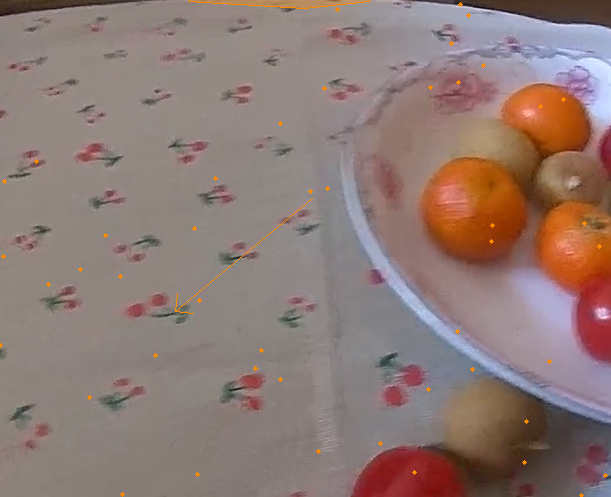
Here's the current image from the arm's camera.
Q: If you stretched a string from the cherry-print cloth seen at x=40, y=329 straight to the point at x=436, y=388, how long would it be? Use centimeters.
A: Straight line: 12.7 centimeters.
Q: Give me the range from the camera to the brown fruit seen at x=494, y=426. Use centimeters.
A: Estimated at 17.2 centimeters.
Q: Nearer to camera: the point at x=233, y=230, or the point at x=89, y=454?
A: The point at x=89, y=454 is the nearer one.
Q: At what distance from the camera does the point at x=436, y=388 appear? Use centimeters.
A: About 20.3 centimeters from the camera.
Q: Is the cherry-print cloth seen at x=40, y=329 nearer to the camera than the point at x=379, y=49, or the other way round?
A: It's the cherry-print cloth seen at x=40, y=329.
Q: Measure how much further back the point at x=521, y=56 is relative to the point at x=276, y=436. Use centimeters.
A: 8.9 centimeters more distance.
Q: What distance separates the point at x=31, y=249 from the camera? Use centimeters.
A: 23.6 centimeters.
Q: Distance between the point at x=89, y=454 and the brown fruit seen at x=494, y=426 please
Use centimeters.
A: roughly 11.2 centimeters
